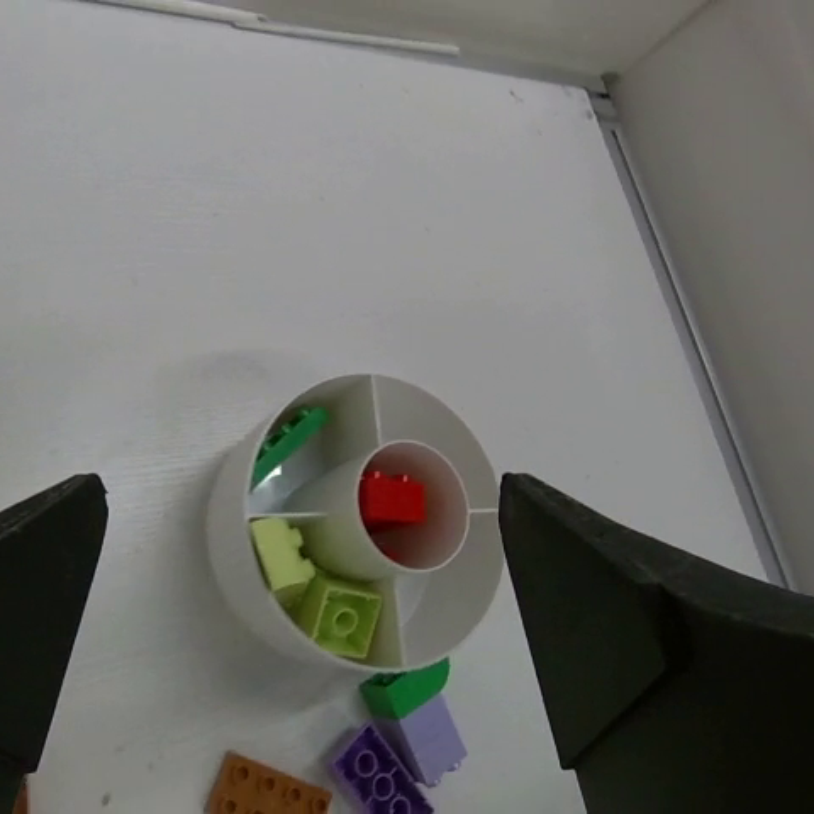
Question: Not the length, the width: how wide is the lilac brick at (426, 741)?
A. 22.1 cm B. 6.6 cm C. 3.6 cm D. 12.1 cm
Answer: C.

